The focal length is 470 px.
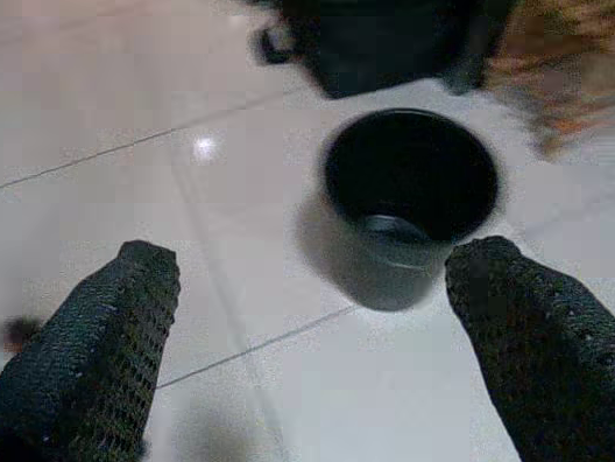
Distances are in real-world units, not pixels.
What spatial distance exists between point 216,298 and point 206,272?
5.3cm

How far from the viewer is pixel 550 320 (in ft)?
0.23

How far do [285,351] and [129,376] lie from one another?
2.297 feet

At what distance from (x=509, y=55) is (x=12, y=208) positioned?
1.03 m

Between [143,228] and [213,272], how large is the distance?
0.552ft

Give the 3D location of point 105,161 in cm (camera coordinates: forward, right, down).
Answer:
(95.0, -42.2, -14.4)

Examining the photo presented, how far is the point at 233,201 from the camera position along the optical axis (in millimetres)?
892

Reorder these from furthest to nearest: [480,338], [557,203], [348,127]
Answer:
[557,203]
[348,127]
[480,338]

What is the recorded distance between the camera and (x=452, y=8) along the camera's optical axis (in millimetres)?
904

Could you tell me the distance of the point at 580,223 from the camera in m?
0.86

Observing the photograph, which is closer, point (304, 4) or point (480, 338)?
point (480, 338)

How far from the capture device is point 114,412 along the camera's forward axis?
67mm

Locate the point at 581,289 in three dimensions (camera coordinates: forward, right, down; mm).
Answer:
(76, 43, 9)

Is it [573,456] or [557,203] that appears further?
[557,203]

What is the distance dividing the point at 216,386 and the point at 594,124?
84.9cm

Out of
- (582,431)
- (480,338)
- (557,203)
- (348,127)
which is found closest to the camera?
(582,431)

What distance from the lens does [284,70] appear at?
106.9 cm

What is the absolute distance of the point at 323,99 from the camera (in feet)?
3.32

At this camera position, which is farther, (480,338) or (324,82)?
(324,82)

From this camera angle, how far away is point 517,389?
0.08m

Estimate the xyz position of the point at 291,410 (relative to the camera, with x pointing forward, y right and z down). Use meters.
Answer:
(0.708, -0.025, 0.267)

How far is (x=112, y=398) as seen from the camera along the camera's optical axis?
0.07m
